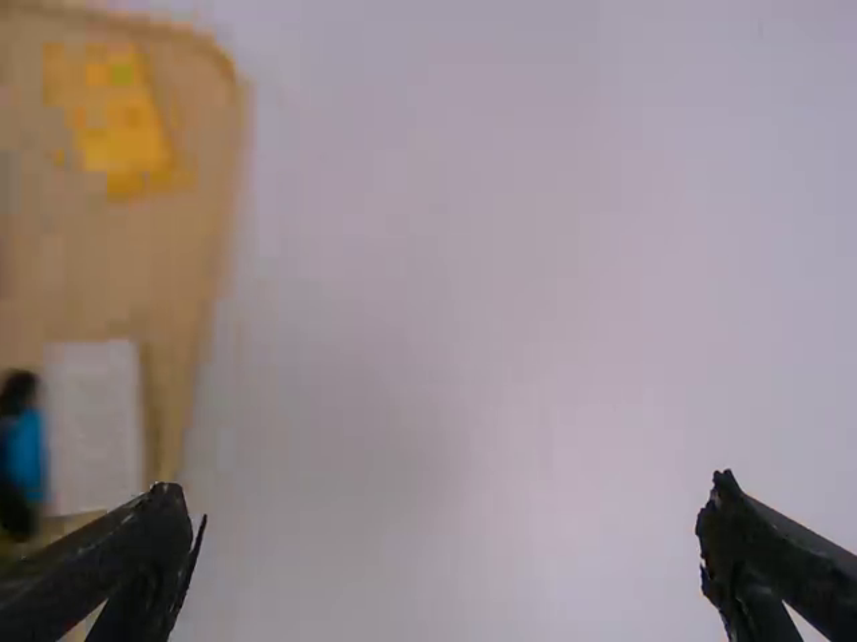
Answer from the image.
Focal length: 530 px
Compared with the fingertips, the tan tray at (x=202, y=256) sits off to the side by 10.5 centimetres left.
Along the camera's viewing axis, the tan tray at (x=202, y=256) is 22.9 centimetres out.
